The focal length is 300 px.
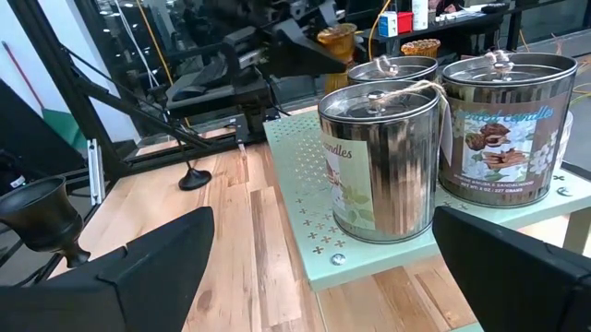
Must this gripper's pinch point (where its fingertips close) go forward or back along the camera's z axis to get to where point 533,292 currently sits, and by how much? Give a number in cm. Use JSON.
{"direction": "back", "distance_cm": 4.2}

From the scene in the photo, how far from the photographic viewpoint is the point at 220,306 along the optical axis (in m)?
0.350

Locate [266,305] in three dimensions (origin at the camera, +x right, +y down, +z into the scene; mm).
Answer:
(-39, 156, 339)

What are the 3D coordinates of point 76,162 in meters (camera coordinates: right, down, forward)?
(-2.246, -0.058, 2.959)

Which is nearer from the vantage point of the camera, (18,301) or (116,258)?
(18,301)

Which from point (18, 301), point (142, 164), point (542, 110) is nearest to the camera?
point (18, 301)

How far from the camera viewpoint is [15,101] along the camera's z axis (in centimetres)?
245.7

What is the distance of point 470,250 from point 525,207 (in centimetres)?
16.5

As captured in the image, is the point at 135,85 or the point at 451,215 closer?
the point at 451,215

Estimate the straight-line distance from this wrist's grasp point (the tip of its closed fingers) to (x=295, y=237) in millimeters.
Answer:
124

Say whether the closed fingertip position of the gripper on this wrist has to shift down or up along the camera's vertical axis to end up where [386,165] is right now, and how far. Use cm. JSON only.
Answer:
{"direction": "up", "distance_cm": 2.0}

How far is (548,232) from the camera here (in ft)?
1.157

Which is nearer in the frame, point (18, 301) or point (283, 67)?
point (18, 301)

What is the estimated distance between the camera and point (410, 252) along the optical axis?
0.649ft

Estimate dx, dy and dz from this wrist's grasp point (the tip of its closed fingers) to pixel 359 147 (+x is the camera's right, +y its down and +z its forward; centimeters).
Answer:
(2.3, -3.1, 6.1)

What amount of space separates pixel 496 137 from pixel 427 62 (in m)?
0.089

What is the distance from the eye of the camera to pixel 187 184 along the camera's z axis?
62.7cm

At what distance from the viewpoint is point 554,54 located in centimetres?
19.6

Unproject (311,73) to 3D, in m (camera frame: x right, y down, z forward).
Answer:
(0.011, -0.101, 0.317)

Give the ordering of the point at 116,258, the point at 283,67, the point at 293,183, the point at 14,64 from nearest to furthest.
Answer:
the point at 116,258, the point at 293,183, the point at 283,67, the point at 14,64

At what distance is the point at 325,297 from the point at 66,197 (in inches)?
10.60

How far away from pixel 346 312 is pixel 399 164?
209 millimetres

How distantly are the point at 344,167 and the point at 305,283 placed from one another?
0.735 ft

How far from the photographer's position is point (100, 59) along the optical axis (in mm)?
3085

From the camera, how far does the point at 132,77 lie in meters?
3.374

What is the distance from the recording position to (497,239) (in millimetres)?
78
